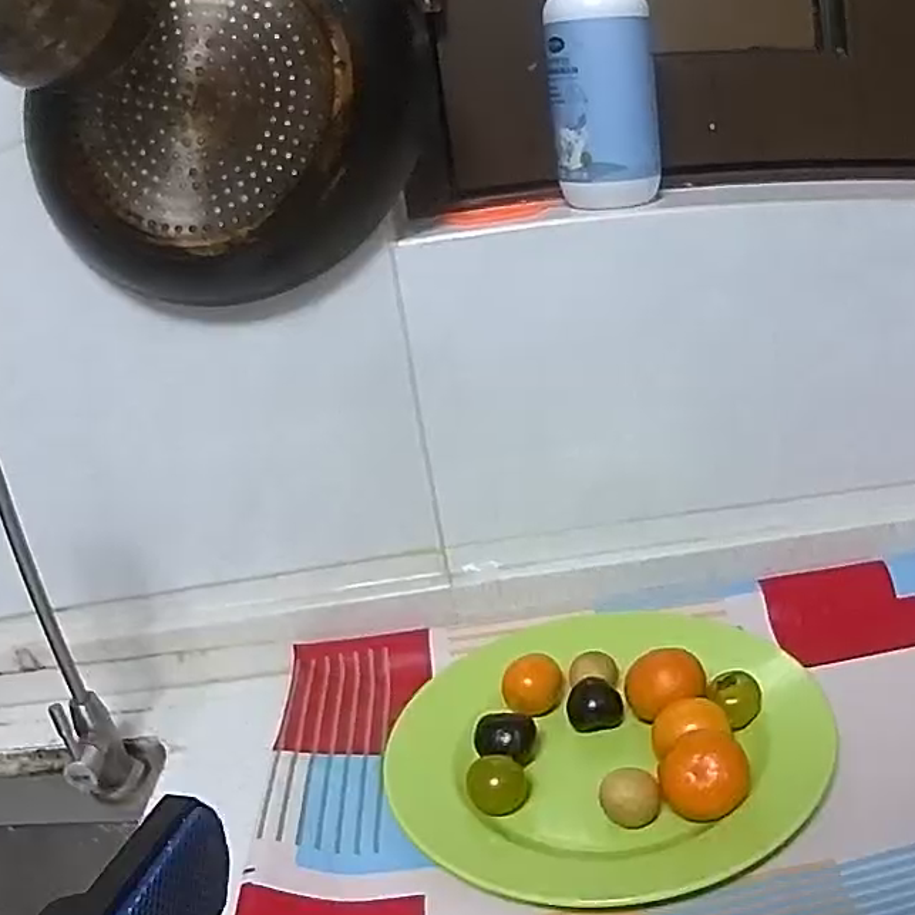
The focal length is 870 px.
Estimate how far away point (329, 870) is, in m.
0.366
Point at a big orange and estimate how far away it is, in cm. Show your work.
Pixel: (709, 774)
Endpoints: (684, 735), (724, 816)
Span in pixels = sqrt((724 - 684)^2 + (816 - 735)^2) = 90 px
Physical span ≈ 3.9 cm
Depth = focal length * physical span / span in pixels = 870 * 3.9 / 90 = 37.7 cm
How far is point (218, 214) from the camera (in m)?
0.381
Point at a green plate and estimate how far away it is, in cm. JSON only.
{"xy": [559, 851], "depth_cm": 36.6}
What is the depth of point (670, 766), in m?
0.370
